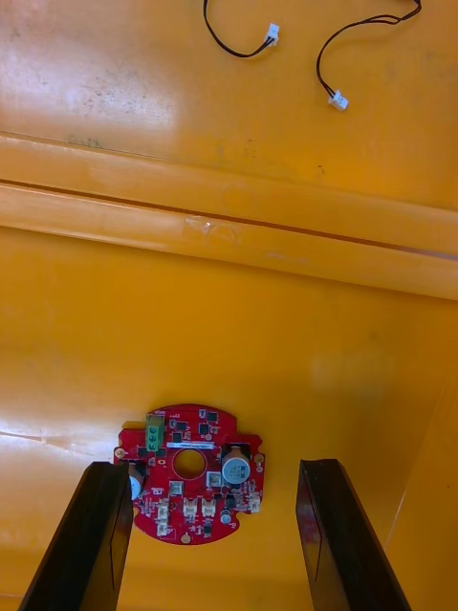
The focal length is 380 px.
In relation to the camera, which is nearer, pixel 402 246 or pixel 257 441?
pixel 402 246

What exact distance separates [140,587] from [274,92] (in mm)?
326

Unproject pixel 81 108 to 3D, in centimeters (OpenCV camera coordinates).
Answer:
(-7.2, -9.6, 17.8)

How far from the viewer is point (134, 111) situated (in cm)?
17.9

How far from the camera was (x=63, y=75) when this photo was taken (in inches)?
6.81

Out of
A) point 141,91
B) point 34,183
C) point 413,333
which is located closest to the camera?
point 34,183

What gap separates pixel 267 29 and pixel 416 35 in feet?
0.233

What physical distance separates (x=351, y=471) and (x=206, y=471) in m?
0.094

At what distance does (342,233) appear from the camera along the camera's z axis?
13.6 cm

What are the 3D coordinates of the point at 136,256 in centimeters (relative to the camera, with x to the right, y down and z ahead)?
(-5.0, -2.6, 19.9)

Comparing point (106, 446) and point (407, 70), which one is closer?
point (407, 70)

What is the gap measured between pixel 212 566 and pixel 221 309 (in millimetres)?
187

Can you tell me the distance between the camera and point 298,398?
8.95 inches

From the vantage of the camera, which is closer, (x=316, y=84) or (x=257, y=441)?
(x=316, y=84)

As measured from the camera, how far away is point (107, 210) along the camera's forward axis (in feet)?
0.429

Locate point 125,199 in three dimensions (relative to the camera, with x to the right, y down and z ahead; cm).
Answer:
(-3.6, -3.7, 13.0)

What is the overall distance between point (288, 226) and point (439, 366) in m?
0.153

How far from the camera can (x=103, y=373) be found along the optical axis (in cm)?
21.7

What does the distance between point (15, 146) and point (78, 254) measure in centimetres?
7.9

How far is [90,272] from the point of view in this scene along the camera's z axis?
20.0 cm

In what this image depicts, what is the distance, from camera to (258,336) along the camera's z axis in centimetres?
21.5

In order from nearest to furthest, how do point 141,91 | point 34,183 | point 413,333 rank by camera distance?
1. point 34,183
2. point 141,91
3. point 413,333

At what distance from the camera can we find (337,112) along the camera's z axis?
0.602 ft
